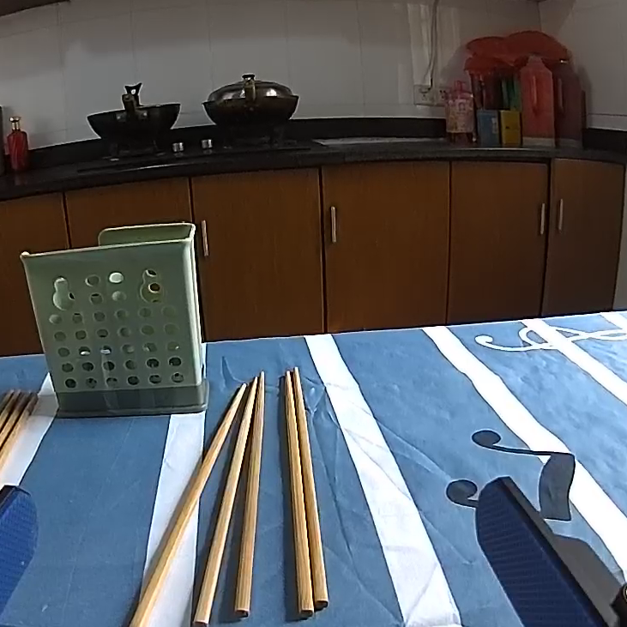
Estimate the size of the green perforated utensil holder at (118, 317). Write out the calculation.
Actual size ≈ 15.6 cm
Opposite edges: (107, 229), (121, 414)
Size in the image = sqrt((121 - 107)^2 + (414 - 229)^2) = 186 px
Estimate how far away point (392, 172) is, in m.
1.502
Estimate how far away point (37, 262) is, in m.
0.371
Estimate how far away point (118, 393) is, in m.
0.422
